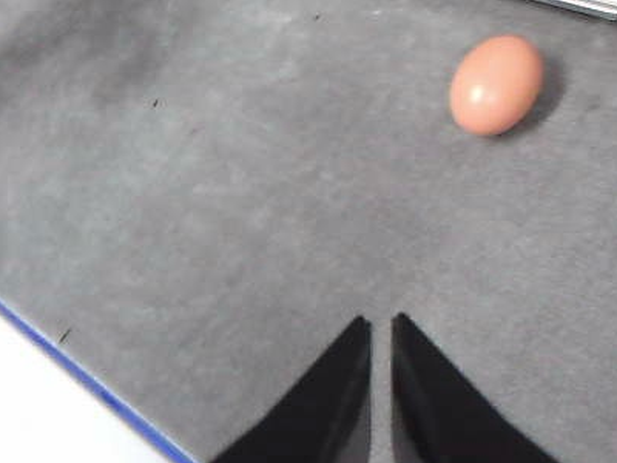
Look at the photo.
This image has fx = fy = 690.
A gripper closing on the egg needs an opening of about 4.3 cm.
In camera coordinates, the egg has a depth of 35.0 cm.
